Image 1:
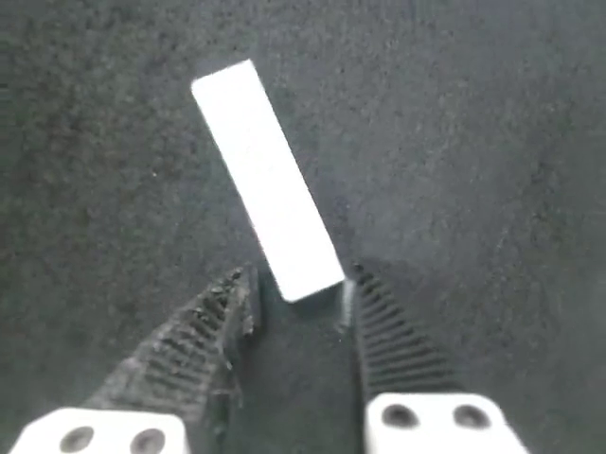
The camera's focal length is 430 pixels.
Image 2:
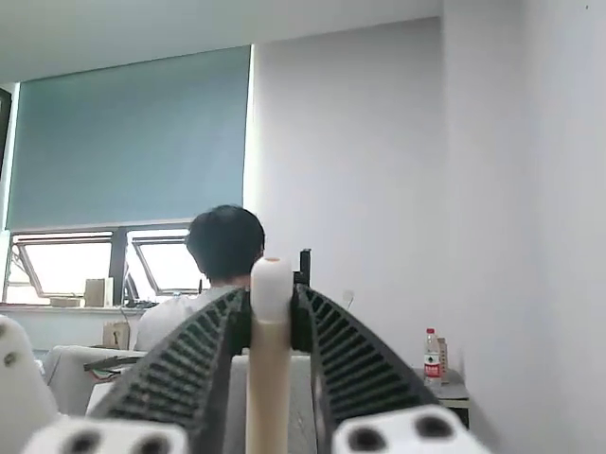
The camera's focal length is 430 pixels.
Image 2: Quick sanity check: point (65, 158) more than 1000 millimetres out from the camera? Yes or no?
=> Yes
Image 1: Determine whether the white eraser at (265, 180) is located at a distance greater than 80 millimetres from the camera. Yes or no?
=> Yes
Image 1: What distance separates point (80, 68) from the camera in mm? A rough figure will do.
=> Roughly 133 millimetres.
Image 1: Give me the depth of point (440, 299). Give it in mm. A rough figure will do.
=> Maybe 145 millimetres.
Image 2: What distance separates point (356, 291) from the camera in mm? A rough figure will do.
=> 1930 millimetres, roughly.
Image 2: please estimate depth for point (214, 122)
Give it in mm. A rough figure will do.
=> About 2411 millimetres.
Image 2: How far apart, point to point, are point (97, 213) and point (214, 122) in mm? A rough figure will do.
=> Best guess: 886 millimetres.
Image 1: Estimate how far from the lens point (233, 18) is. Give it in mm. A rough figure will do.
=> About 137 millimetres.
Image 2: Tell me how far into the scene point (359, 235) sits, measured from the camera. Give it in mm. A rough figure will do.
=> Around 1981 millimetres.
